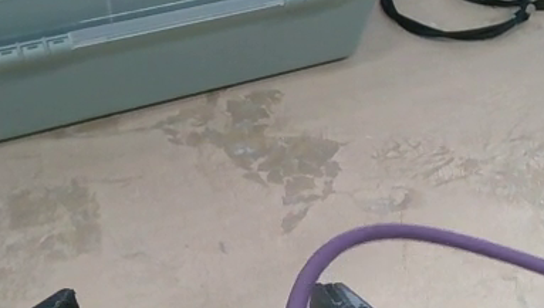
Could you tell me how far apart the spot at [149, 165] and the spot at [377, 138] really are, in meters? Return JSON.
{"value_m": 0.213}
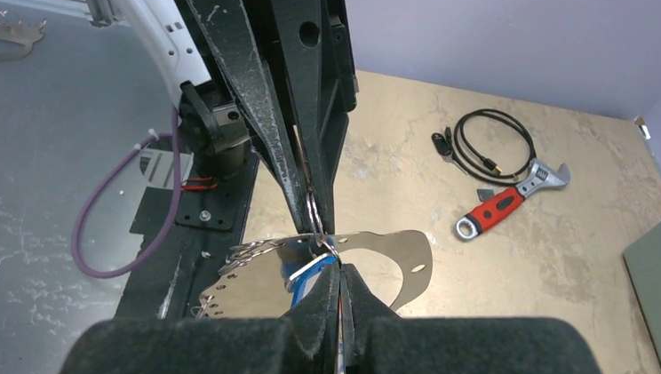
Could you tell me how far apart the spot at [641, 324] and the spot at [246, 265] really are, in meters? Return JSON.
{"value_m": 0.590}
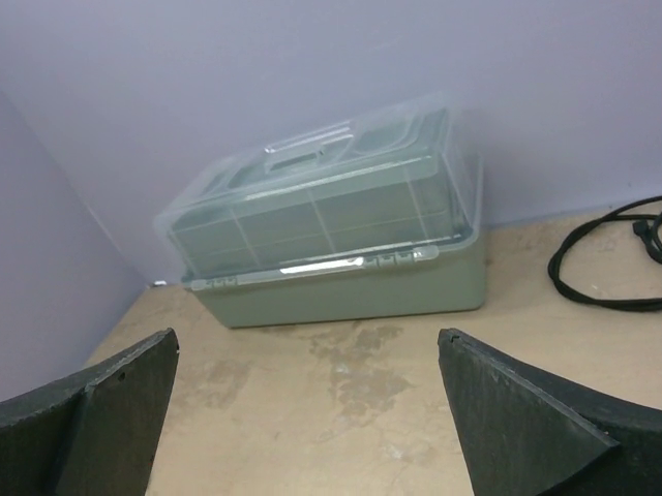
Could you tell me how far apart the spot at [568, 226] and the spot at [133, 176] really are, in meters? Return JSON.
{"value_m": 0.716}
